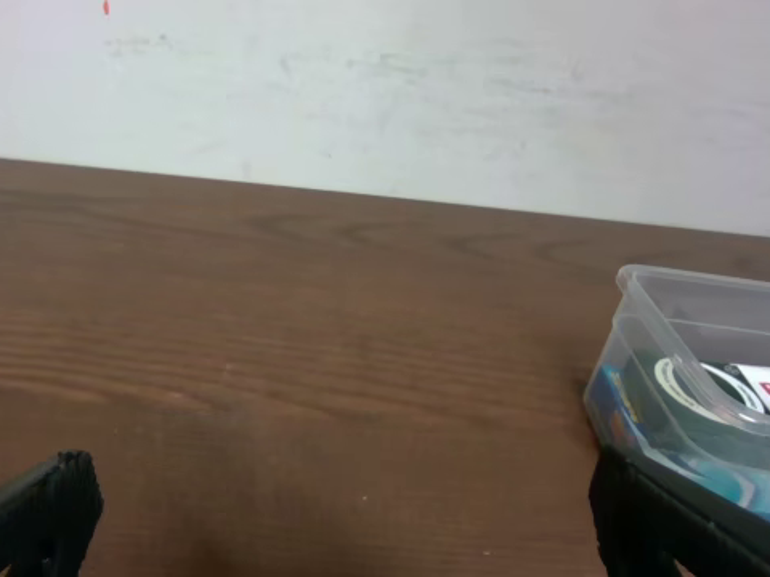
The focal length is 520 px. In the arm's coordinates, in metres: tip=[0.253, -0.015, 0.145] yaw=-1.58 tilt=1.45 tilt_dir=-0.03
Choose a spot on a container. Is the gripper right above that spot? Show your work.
Container: at (716, 390)
Going straight down, the gripper lands: below the picture
Gap right in the picture ≈ 0.188 m
Gap up in the picture ≈ 0.113 m
Picture right, in the arm's axes = (cos(yaw), sin(yaw)) = (cos(-1.58), sin(-1.58)) = (-0.009, -1.000)
Picture up, in the arm's axes = (-sin(yaw), cos(yaw)) = (1.000, -0.009)
Move = gap right · picture right + gap up · picture up = 0.188 · (-0.009, -1.000) + 0.113 · (1.000, -0.009) = (0.111, -0.189) m
New position = tip + move = (0.253, -0.015) + (0.111, -0.189) = (0.364, -0.204) m
Length of the move = √(0.111² + (-0.189)²) = 0.219 m
Lined up (within 0.02 m)? 0.219 ≥ 0.02, so no
